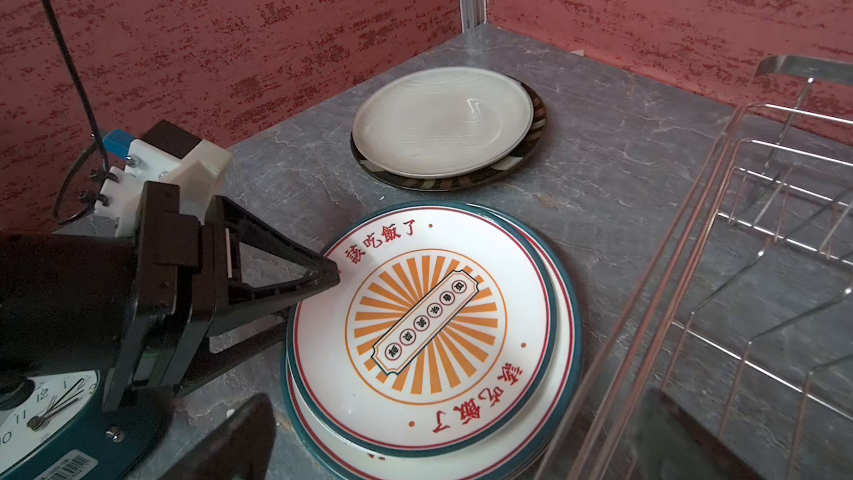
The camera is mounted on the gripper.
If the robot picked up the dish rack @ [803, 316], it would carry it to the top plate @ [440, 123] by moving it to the left in the frame.
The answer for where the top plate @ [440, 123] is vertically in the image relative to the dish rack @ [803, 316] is up.
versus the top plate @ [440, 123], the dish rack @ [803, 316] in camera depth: closer
